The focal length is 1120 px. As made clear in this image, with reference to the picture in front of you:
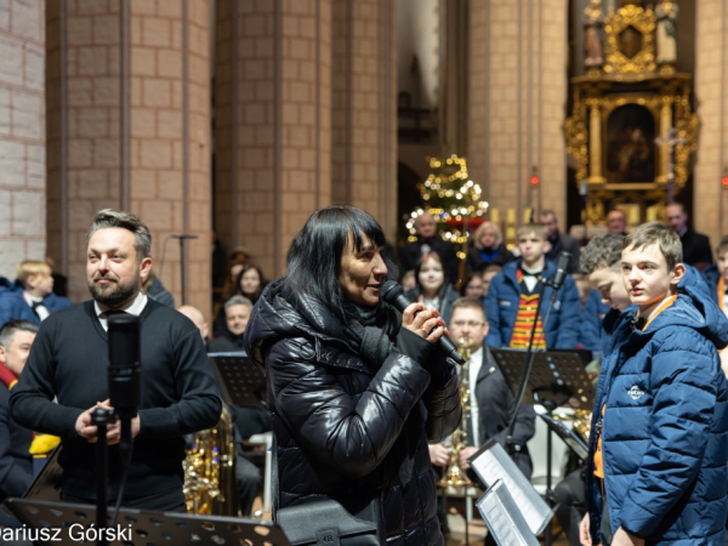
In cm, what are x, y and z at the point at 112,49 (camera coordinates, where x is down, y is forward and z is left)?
(-195, 975, 220)

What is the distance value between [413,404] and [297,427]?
300 millimetres

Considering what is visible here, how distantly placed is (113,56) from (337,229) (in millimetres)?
7371

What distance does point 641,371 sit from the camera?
12.2ft

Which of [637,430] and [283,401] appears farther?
[637,430]

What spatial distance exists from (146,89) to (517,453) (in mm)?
5149

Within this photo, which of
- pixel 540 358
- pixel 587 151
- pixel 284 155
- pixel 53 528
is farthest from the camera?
pixel 587 151

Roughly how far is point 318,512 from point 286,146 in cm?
1043

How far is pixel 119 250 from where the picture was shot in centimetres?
364

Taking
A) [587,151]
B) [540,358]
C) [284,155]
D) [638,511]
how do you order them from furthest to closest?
[587,151] > [284,155] > [540,358] > [638,511]

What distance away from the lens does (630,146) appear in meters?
25.0

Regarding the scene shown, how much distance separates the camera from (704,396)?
141 inches

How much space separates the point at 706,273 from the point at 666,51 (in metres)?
16.0

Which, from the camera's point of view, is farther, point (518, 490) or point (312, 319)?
point (518, 490)

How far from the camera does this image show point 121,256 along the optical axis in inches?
144

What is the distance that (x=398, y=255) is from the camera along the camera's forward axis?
15.3 metres

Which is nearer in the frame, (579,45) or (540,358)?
(540,358)

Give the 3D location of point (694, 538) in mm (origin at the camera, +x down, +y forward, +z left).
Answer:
(869, 3648, -1084)

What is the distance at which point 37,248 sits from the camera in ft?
25.5

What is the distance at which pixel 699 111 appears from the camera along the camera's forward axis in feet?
77.0

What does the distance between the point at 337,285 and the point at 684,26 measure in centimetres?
2628

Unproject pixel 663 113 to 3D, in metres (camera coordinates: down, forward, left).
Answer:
(-3.53, 24.63, -6.62)

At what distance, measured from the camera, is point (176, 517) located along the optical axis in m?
2.43
